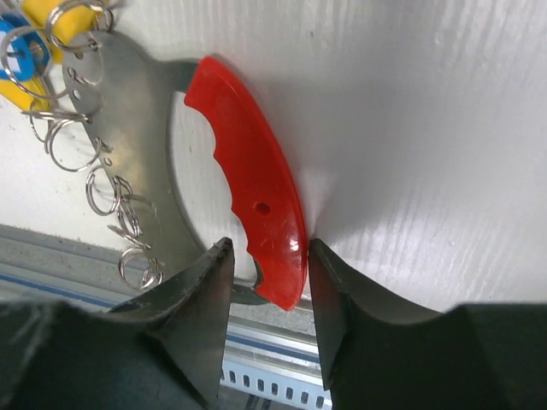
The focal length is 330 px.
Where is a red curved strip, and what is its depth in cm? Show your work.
Location: (248, 171)
Edge pixels: (229, 190), (289, 168)
Span in pixels = √((289 − 229)² + (190 − 168)²) = 64 px
Real span ≈ 2.7 cm
Depth = focal length × real span ÷ span in pixels = 330 × 2.7 ÷ 64 = 13.9 cm
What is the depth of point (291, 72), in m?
0.113
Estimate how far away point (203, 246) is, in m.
0.172
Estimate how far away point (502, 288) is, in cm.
13.7
